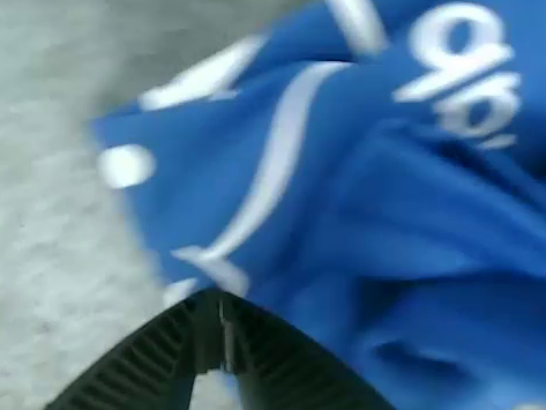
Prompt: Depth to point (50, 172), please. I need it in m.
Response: 0.139 m

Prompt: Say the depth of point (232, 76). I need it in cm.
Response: 12.9 cm

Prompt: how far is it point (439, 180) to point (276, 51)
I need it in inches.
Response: 2.0 in

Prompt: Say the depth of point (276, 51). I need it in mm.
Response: 126 mm

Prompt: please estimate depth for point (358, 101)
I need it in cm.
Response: 12.9 cm

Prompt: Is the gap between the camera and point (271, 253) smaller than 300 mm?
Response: Yes

